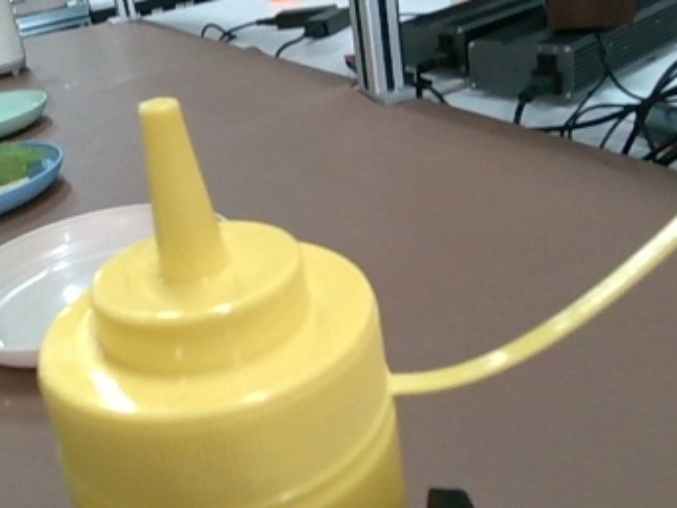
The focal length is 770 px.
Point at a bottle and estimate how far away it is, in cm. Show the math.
Position in the image: (212, 380)
Opposite edges: (53, 426), (388, 384)
Span in the image = sqrt((388 - 53)**2 + (426 - 384)**2) = 338 px
True span ~ 5.4 cm
Depth = focal length * true span / span in the image = 770 * 5.4 / 338 = 12.3 cm
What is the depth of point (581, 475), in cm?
30.1
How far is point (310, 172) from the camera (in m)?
0.670
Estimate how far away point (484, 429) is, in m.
0.335
